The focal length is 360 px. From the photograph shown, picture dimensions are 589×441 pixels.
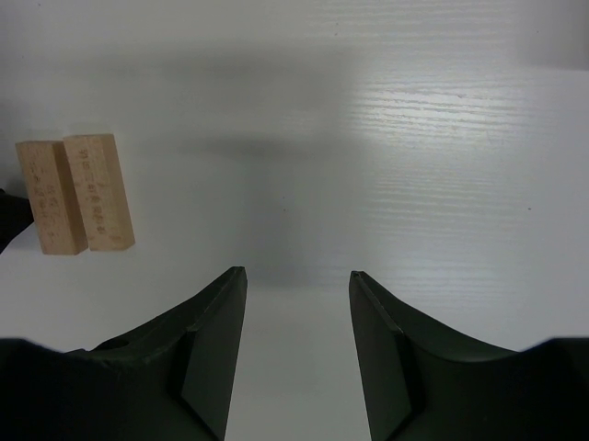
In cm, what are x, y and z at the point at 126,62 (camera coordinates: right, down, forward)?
(-10.3, -9.6, 21.1)

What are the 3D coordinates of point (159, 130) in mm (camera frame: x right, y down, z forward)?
(-87, -58, 222)

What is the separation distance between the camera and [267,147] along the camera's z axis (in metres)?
0.220

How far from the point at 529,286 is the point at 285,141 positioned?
0.183 m

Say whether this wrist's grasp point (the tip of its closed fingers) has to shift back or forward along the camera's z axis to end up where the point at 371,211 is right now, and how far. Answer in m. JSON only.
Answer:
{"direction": "forward", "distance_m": 0.078}

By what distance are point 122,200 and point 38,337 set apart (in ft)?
0.481

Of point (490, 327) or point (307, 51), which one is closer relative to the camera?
point (307, 51)

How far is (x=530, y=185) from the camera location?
0.703ft

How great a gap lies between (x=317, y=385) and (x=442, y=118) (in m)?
0.206

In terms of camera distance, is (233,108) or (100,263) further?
(100,263)

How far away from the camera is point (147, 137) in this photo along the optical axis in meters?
0.224

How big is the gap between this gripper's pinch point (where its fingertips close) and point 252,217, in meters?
0.094

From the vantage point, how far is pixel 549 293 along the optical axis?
235 mm

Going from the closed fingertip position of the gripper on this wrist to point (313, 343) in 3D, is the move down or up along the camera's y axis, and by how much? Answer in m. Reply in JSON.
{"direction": "down", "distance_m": 0.064}

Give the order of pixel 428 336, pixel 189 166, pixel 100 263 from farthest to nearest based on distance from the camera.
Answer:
1. pixel 100 263
2. pixel 189 166
3. pixel 428 336

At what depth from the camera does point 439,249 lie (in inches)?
9.11

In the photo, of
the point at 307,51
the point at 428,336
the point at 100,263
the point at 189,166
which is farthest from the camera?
the point at 100,263

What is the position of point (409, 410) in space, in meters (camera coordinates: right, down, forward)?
(0.020, 0.034, 0.065)

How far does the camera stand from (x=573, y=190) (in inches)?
8.40

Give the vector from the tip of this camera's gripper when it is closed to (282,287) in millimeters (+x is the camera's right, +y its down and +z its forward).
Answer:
(-10, 21, 100)

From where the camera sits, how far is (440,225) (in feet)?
0.743

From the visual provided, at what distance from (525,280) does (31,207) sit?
12.69 inches

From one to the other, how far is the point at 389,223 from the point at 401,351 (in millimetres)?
164

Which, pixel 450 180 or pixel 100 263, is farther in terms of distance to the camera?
pixel 100 263

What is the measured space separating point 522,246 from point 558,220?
0.083 ft

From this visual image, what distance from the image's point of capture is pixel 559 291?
0.767 ft

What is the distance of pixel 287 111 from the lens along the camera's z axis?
0.212 m
